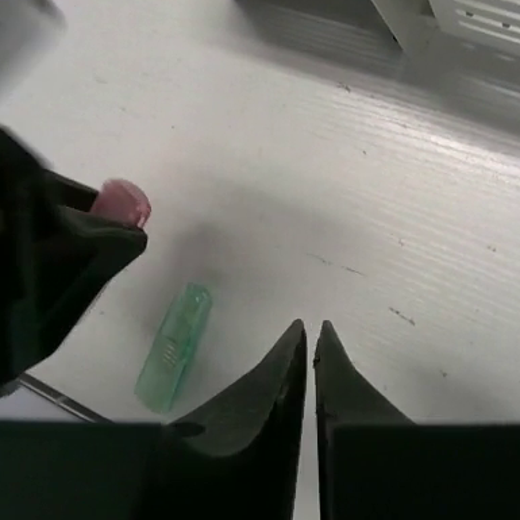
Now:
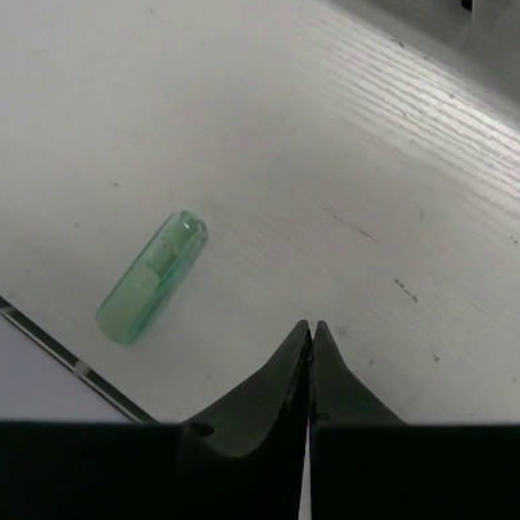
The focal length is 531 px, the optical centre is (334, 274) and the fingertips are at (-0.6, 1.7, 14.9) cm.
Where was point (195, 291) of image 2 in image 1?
[213, 353]
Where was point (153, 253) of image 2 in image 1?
[170, 327]
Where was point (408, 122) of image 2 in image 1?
[369, 159]
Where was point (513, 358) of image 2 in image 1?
[516, 360]
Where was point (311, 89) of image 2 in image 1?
[275, 148]
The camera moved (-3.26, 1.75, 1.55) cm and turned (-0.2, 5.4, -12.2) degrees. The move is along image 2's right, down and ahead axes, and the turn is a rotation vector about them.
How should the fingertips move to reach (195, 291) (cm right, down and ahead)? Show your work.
Match in image 1: (213, 353)
Lens distortion: small
Without the rotation = (213, 353) rotated by (0.2, -5.4, 12.2) degrees = (145, 320)
Shift in x = 145 - 195 = -50 px
Pixels from centre = 145 - 334 = -189 px
Depth = (focal length * move right - pixels from centre * move ahead) / shift = (531 * (-3.26) - (-189) * 1.55) / (-50) = (-1731.06 - (-292.95)) / (-50) = -1438.11 / (-50) = 28.8 cm
Right of the camera = (x - centre x) * depth / focal length = (195 - 334) * 28.8 / 531 = -7.5 cm
Down from the camera = (y - centre y) * depth / focal length = (291 - 274) * 28.8 / 531 = 0.9 cm
From the fingertips = (right, down, depth) - fingertips = (-7.5, 0.9, 28.8) - (-0.6, 1.7, 14.9) = (-6.9, -0.8, 13.9) cm
Between the fingers? no
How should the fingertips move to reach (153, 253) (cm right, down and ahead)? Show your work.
Match in image 1: (170, 327)
Lens distortion: small
Without the rotation = (170, 327) rotated by (0.2, -5.4, 12.2) degrees = (106, 284)
Shift in x = 106 - 153 = -47 px
Pixels from centre = 106 - 334 = -228 px
Depth = (focal length * move right - pixels from centre * move ahead) / shift = (531 * (-3.26) - (-228) * 1.55) / (-47) = (-1731.06 - (-353.4)) / (-47) = -1377.66 / (-47) = 29.3 cm
Right of the camera = (x - centre x) * depth / focal length = (153 - 334) * 29.3 / 531 = -10.0 cm
Down from the camera = (y - centre y) * depth / focal length = (253 - 274) * 29.3 / 531 = -1.2 cm
From the fingertips = (right, down, depth) - fingertips = (-10.0, -1.2, 29.3) - (-0.6, 1.7, 14.9) = (-9.4, -2.9, 14.4) cm
Between the fingers? no
